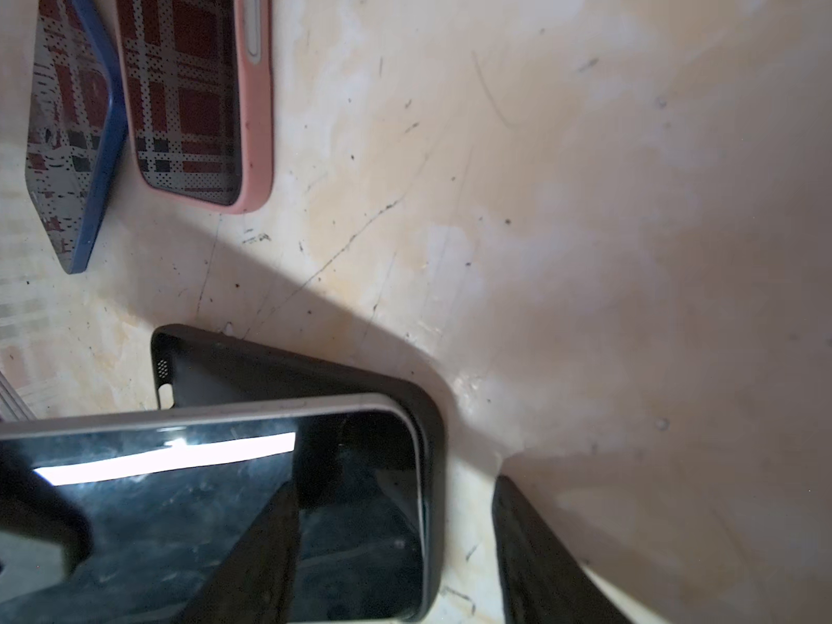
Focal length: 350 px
**What horizontal-and-vertical displacement aligns the gripper with the pink case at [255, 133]? Reply in plain English.**
4.0 cm left and 8.3 cm up should do it.

**Along the approach axis only, how far from the fingertips to the pink case? Reply in plain English.**
5.6 cm in the pointing direction.

